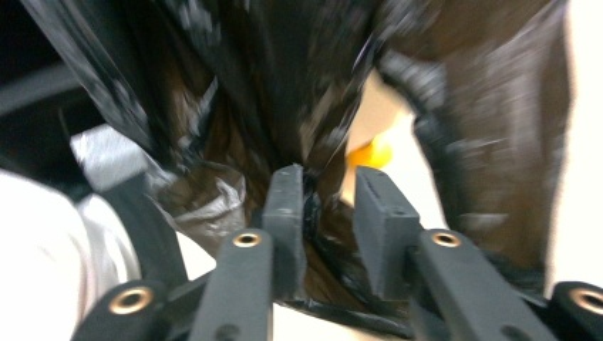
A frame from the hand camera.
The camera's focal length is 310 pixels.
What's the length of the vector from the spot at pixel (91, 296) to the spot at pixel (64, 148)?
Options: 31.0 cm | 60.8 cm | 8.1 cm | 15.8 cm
31.0 cm

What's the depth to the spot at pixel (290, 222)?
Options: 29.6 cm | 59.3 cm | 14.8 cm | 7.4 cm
7.4 cm

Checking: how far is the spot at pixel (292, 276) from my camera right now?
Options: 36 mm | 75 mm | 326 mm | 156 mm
75 mm

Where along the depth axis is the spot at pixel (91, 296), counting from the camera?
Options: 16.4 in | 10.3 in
10.3 in

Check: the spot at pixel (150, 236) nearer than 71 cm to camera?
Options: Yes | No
Yes

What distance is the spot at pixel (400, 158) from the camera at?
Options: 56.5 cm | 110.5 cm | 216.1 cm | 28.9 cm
28.9 cm

